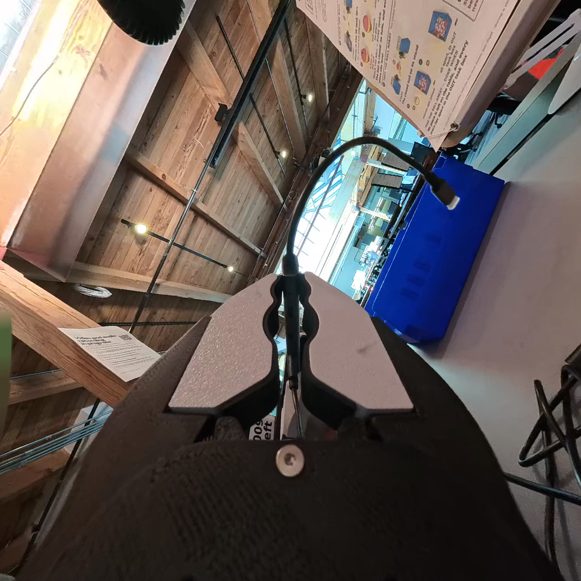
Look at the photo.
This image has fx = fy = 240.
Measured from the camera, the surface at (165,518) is 0.04 meters away.
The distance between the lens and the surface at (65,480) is 3.17 meters.
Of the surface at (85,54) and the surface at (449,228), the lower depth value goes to the surface at (449,228).
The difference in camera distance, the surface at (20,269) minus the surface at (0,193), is 0.34 meters.
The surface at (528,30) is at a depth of 0.22 meters.
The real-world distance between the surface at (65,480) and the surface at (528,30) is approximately 5.09 meters.
